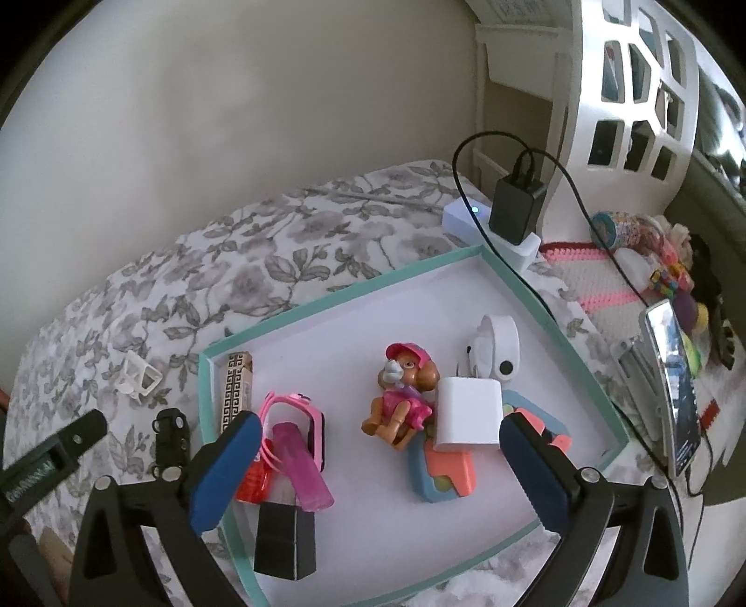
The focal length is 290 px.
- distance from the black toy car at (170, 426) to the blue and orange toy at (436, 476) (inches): 8.5
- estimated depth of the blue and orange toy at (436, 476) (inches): 6.3
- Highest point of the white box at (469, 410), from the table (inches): 2.1
